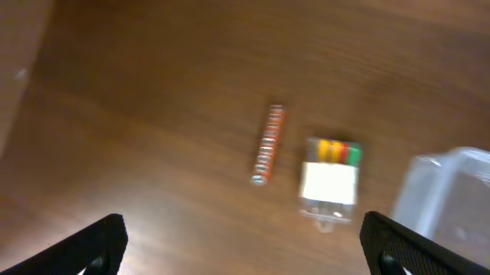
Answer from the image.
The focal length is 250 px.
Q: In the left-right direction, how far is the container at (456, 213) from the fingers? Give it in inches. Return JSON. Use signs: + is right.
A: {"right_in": 11.3}
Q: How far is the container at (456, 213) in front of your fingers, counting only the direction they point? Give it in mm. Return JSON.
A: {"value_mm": 187}
